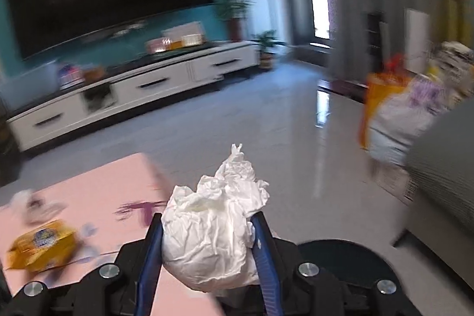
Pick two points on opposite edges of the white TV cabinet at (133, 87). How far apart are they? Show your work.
Real size ≈ 27.5 cm
Edges: (127, 71), (140, 106)
Size in the image = √((140 - 127)² + (106 - 71)²) = 37 px
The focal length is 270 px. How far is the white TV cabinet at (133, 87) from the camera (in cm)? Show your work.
Distance from the camera = focal length · real size / size in the image = 270 · 27.5 / 37 = 200.7 cm
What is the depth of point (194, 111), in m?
1.881
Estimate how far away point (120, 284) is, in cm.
7.2
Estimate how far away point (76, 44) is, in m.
1.776
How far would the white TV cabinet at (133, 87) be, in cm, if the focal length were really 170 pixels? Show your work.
Distance from the camera = focal length · real size / size in the image = 170 · 27.5 / 37 = 126.4 cm
